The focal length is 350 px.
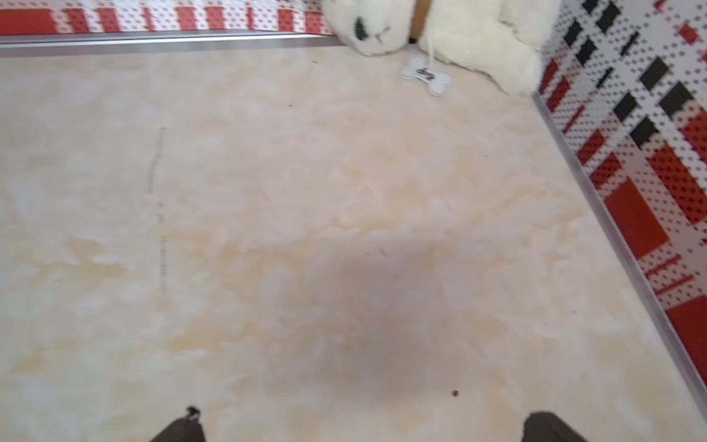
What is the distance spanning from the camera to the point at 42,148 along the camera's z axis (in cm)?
29.8

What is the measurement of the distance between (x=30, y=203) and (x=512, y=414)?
0.38m

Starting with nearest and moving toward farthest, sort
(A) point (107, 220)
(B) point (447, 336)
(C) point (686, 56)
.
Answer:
1. (B) point (447, 336)
2. (A) point (107, 220)
3. (C) point (686, 56)

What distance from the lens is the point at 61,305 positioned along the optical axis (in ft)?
0.76

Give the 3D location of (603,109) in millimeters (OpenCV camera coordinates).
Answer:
(264, -108, 371)

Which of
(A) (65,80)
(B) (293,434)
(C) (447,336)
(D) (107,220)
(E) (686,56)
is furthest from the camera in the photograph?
(A) (65,80)

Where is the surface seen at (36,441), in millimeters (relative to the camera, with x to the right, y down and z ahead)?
(-181, 117, 189)

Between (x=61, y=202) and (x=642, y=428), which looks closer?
(x=642, y=428)

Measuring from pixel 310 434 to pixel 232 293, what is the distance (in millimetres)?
103

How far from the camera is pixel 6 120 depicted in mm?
312

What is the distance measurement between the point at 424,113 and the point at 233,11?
254 mm

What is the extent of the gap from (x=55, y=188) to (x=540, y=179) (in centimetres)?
41.4

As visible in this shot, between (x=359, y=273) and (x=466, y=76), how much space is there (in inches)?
10.11

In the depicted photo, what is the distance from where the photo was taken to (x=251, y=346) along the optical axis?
0.742 ft

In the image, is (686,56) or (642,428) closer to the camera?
(642,428)

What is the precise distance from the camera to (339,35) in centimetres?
38.8

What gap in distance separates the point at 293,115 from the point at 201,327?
0.20m

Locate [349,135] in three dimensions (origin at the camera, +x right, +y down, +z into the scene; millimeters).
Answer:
(-3, -75, 335)

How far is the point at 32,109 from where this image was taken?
32.1cm

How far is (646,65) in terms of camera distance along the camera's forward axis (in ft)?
1.08

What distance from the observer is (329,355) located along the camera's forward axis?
0.743 feet

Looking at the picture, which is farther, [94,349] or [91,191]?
[91,191]

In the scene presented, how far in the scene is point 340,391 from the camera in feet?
0.70
